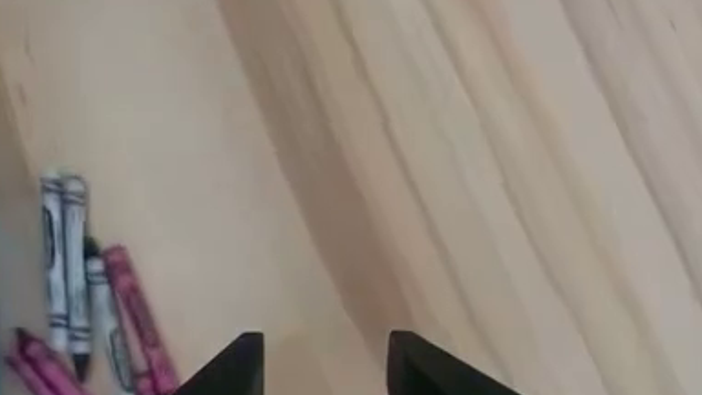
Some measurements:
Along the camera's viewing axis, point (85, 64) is eleven inches out.
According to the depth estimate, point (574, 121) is eleven inches from the camera.
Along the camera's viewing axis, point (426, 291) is ten inches out.
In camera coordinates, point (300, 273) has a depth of ten inches.
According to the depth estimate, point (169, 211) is ten inches from the camera.
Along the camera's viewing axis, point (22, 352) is ten inches out.
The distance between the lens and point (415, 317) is ten inches.
